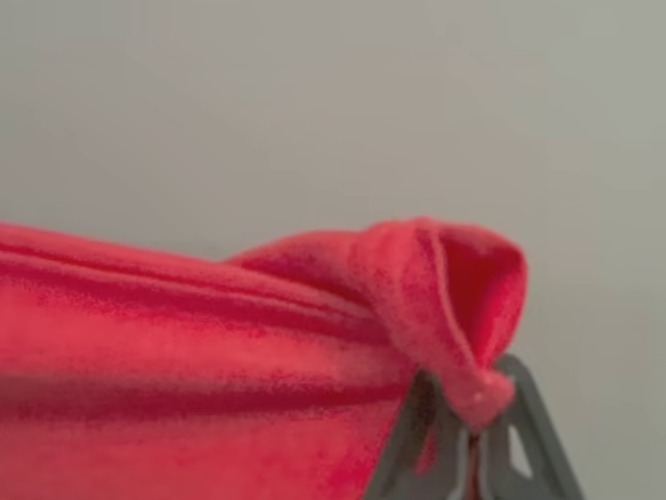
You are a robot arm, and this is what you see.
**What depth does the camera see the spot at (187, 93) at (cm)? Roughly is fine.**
28 centimeters.

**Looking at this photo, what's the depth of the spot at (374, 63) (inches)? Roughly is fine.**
10 inches.

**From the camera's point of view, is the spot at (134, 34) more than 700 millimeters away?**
No.

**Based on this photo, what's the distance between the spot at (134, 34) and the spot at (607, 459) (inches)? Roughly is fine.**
11 inches.

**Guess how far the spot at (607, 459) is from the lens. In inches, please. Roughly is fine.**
14 inches.

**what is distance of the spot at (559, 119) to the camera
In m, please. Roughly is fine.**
0.25 meters.

